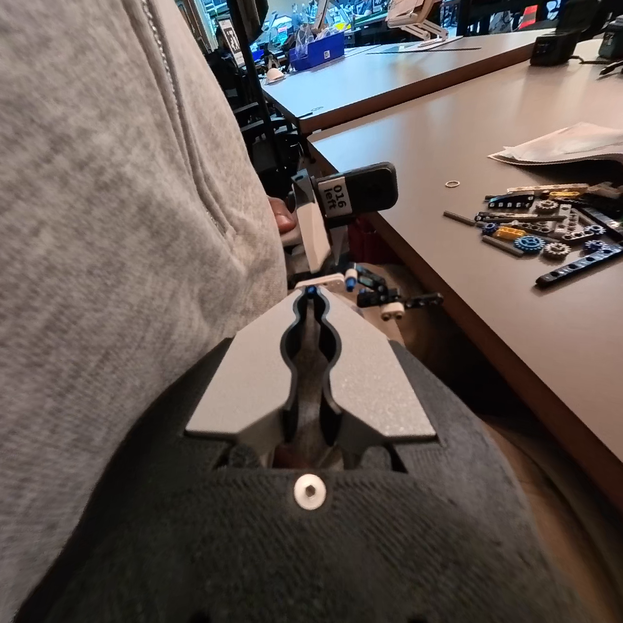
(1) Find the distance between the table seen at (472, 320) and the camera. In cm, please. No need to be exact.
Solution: 22 cm
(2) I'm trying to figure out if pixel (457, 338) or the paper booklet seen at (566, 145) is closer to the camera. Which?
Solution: pixel (457, 338)
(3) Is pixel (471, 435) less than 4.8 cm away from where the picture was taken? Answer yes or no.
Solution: no
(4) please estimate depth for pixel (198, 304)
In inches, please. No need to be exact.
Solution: 4 in
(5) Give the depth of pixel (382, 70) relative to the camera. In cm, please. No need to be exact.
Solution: 91 cm
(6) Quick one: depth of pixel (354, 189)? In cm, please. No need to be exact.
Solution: 28 cm
